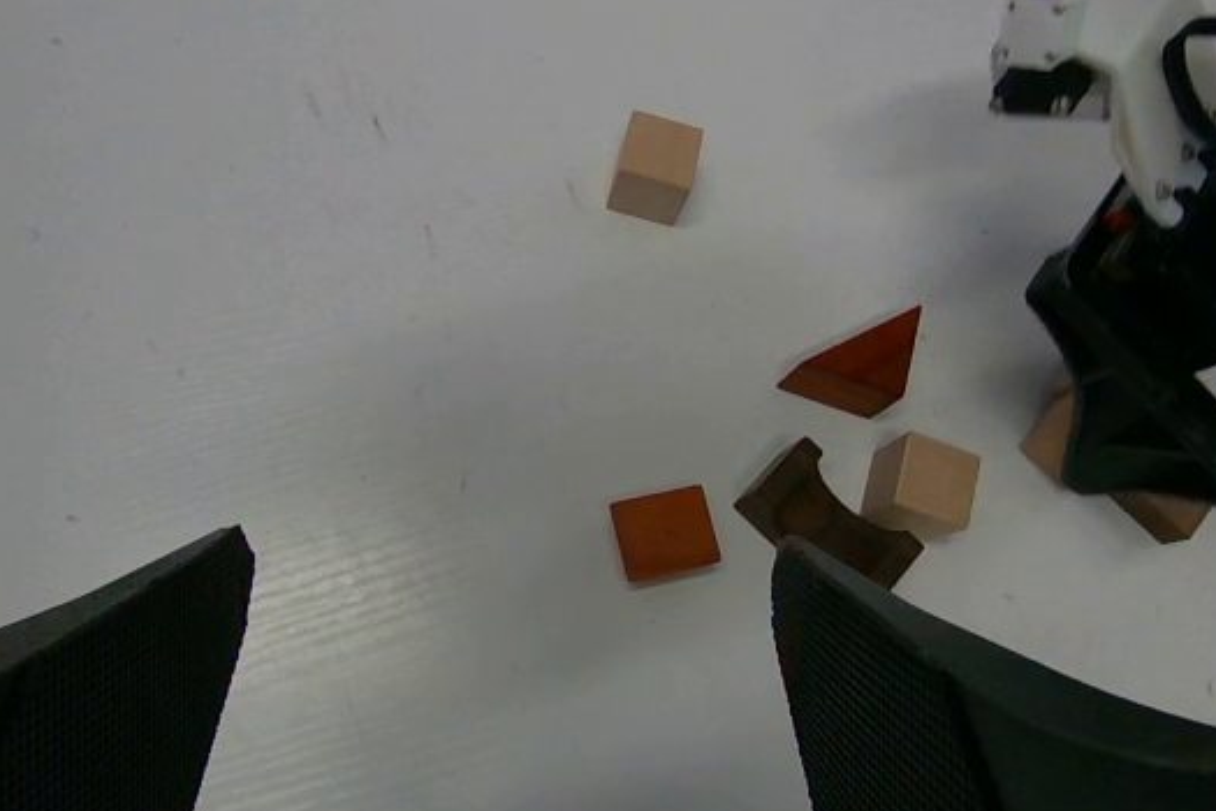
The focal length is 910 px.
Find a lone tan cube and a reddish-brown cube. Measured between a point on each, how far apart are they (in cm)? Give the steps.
Lone tan cube: pixel (656, 167), depth: about 36.0 cm
Reddish-brown cube: pixel (665, 534), depth: about 33.3 cm
Gap in the image plane: about 14.3 cm
Depth gap = 36.0 - 33.3 = 2.7 cm
Straight-line distance = sqrt(gap in the image plane^2 + depth gap^2) = sqrt(14.3^2 + 2.7^2) = 14.6 cm
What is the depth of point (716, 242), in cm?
38.8
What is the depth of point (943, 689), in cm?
8.5
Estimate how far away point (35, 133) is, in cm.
36.4
